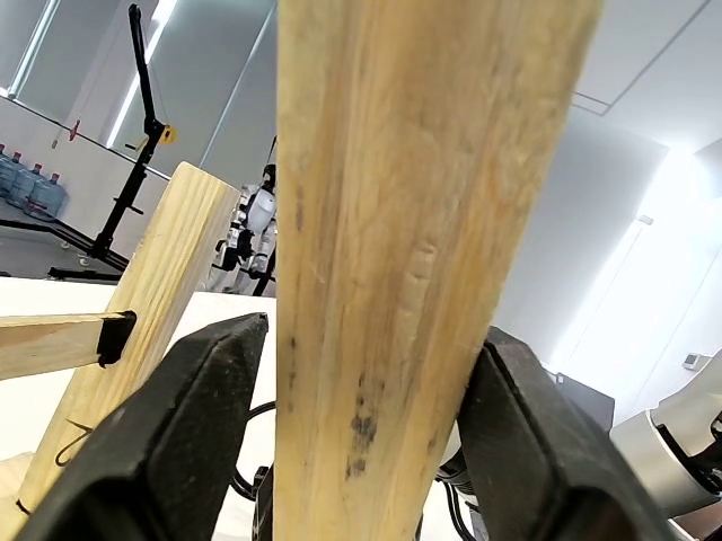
### The point at (704, 434) or the point at (282, 383), which one's closer?
The point at (282, 383).

### Please tell me the depth of the point at (380, 247) as seen from the camera. Use mm.
Approximately 66mm.

### how far between the point at (380, 247) and the point at (147, 337)
Use mm.
Approximately 177mm.

### Under 400mm from the camera, the point at (55, 426)? (yes/no)
Yes.

### Give me the range from the camera to the point at (176, 216). Use mm.
Approximately 184mm.

